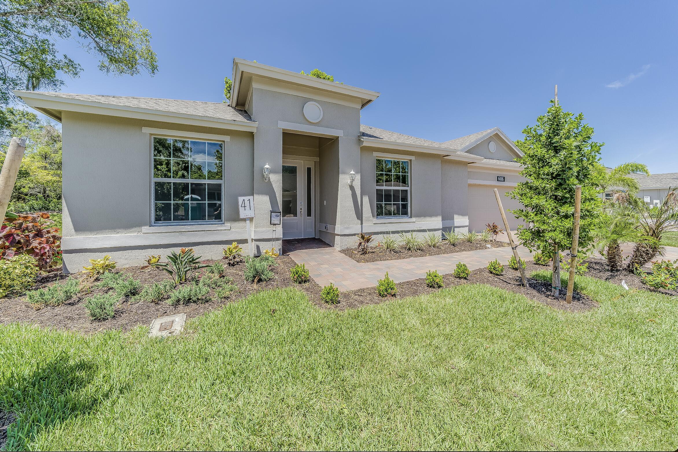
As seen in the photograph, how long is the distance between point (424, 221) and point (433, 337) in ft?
24.2

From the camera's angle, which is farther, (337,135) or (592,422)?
(337,135)

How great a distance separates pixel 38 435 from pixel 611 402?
4.64 meters

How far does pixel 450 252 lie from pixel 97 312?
909cm

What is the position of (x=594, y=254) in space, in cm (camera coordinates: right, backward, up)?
(880, -805, -97)

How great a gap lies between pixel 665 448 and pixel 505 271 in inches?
186

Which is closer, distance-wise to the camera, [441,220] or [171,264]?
[171,264]

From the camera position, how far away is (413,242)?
8516 millimetres

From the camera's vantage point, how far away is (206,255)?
676 centimetres

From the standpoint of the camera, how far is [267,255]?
6.57 m

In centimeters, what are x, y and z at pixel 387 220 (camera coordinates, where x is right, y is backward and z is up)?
(186, -902, 22)

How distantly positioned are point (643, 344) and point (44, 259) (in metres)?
10.7

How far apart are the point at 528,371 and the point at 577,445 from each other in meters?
0.74

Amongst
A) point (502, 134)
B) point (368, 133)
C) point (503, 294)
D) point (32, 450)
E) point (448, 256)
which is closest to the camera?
point (32, 450)

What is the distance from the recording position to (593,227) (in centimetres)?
423

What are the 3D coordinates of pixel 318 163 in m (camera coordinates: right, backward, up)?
(-0.89, -9.94, 2.68)

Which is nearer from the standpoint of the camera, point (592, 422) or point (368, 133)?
point (592, 422)

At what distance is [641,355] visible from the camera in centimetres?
271

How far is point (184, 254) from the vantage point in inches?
217

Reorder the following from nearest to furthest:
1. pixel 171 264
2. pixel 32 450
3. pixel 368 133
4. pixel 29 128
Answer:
pixel 32 450, pixel 171 264, pixel 368 133, pixel 29 128

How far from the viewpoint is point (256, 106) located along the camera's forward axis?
23.0ft

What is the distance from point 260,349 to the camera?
2.74 m

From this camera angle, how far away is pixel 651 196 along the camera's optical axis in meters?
26.6
